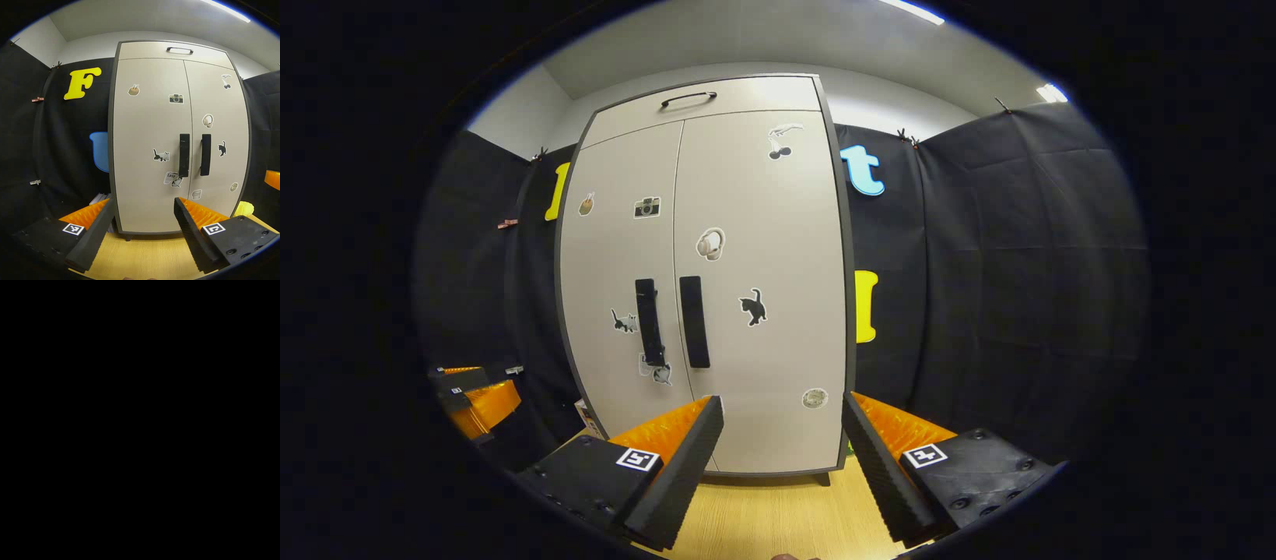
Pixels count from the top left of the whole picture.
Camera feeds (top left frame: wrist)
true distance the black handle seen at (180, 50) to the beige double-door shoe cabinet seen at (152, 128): 15.7 inches.
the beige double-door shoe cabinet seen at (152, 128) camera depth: 14.5 inches.
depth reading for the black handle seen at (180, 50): 14.3 inches.
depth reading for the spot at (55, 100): 28.7 inches.
